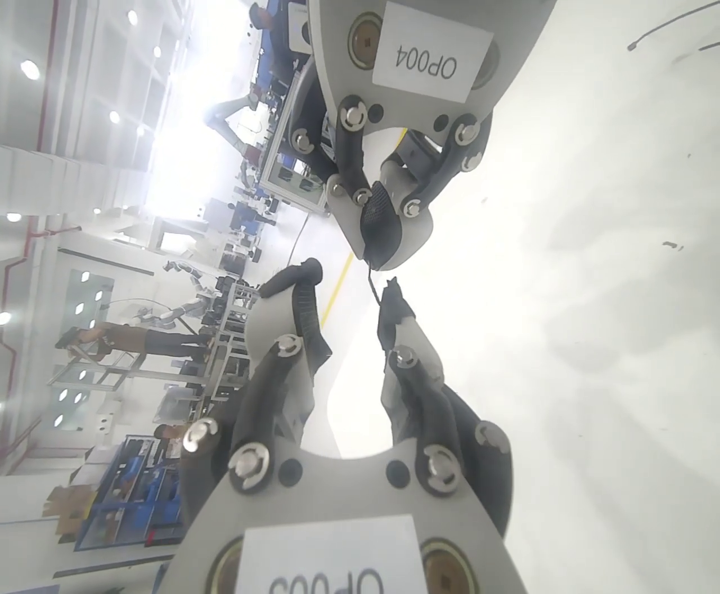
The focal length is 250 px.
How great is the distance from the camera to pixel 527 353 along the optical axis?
26.8 centimetres

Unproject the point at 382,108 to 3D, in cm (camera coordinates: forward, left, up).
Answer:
(9.2, -1.3, 6.8)

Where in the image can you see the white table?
(590,292)

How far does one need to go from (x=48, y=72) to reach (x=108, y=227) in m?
2.492

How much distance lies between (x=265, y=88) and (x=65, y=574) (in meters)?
6.791

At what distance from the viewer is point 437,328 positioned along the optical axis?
383mm

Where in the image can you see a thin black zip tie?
[372, 284]

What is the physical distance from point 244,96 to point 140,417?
17.586ft

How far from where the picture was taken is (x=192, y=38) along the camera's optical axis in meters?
4.948

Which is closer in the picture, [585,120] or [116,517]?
[585,120]

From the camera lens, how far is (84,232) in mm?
4782

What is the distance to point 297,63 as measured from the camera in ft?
8.734

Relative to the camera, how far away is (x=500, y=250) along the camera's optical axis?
0.329 m

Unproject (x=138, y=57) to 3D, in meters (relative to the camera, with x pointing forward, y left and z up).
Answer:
(5.151, 4.265, 4.874)

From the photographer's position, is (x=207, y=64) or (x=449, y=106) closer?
(x=449, y=106)

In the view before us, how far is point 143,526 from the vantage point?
3.686m

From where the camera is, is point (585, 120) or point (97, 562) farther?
point (97, 562)

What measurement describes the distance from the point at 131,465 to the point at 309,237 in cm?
457.8

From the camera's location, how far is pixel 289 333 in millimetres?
104
